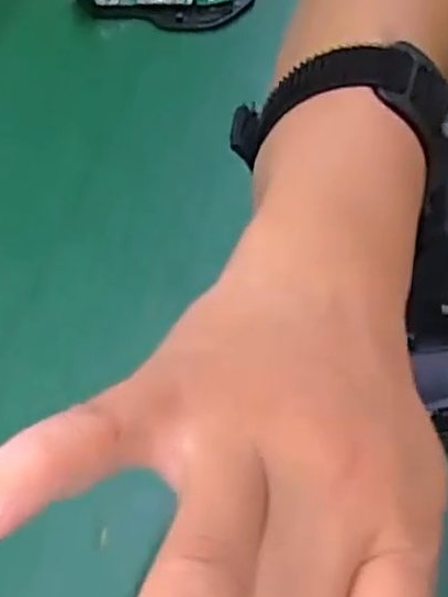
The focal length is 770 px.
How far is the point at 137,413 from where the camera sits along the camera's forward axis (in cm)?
15.2

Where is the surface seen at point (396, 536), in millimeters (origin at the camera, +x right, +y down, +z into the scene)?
(32, 44, 150)

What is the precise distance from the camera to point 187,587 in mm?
126

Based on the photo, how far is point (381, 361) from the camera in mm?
186

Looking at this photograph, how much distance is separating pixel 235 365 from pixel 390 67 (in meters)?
0.132

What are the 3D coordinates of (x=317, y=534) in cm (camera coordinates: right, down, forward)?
(1.7, 4.4, 14.9)

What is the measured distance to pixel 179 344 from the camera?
17.8 centimetres

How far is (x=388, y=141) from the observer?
24.1 centimetres

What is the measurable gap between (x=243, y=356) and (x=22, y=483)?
0.199 feet

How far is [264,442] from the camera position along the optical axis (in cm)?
15.4

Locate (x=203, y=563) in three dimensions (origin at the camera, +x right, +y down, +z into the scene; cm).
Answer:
(-0.3, 4.3, 12.8)

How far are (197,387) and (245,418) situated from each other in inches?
0.50

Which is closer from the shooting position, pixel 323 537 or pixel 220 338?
pixel 323 537

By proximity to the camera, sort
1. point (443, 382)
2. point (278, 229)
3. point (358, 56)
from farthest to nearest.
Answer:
point (443, 382), point (358, 56), point (278, 229)

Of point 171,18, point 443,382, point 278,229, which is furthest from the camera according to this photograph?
point 171,18

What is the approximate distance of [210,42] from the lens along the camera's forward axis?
0.474m

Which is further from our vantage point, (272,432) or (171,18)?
(171,18)

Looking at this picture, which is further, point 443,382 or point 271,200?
point 443,382

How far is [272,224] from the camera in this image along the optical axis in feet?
0.707

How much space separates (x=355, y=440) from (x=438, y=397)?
0.477 feet

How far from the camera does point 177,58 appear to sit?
481 mm
